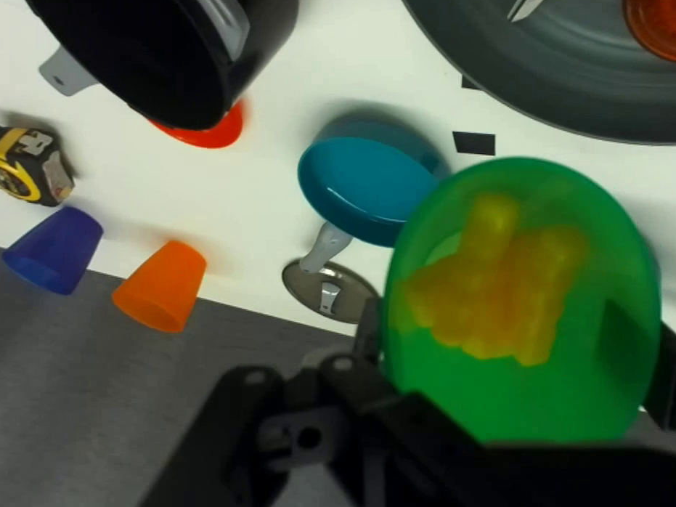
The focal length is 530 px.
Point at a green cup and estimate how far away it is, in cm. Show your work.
Pixel: (600, 367)
Endpoints: (384, 300), (659, 300)
Span in the image = 659 - 384 = 275 px
Real span ~ 7.4 cm
Depth = focal length * real span / span in the image = 530 * 7.4 / 275 = 14.3 cm
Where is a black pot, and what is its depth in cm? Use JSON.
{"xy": [175, 48], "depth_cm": 30.4}
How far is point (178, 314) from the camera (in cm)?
61.5
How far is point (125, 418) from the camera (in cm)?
112.8
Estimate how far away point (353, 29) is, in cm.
30.7
